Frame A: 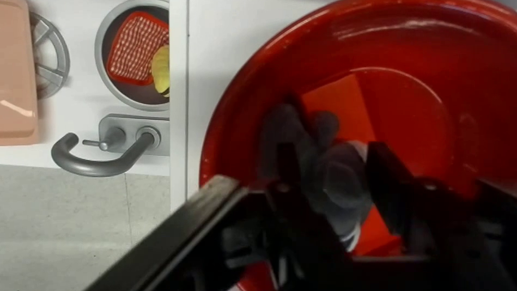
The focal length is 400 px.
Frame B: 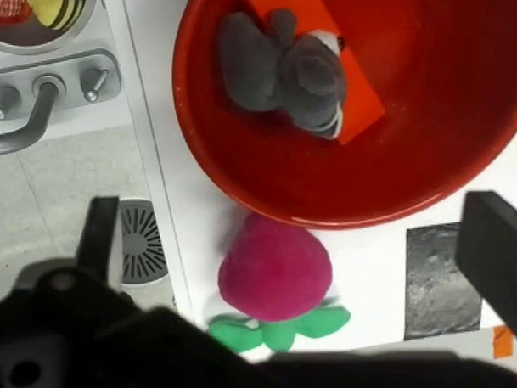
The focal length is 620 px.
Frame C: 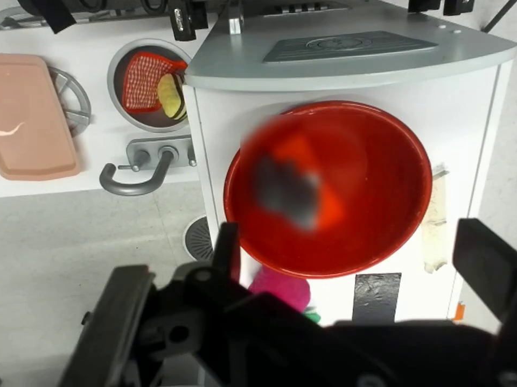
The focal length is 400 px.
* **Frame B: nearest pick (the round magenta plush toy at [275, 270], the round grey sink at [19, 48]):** round magenta plush toy
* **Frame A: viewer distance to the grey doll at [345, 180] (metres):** 0.161
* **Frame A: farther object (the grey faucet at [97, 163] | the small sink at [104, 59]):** small sink
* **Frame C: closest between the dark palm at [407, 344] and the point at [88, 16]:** dark palm at [407, 344]
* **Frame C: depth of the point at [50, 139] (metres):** 0.722
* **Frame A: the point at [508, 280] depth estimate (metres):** 0.078
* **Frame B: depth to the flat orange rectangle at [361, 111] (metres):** 0.317
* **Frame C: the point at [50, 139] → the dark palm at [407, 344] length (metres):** 0.763
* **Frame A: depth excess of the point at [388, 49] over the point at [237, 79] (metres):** 0.025
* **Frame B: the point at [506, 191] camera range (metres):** 0.376
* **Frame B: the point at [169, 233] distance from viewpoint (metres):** 0.354
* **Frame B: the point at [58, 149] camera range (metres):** 1.189
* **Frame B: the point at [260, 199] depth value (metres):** 0.295
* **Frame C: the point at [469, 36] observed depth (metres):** 0.324
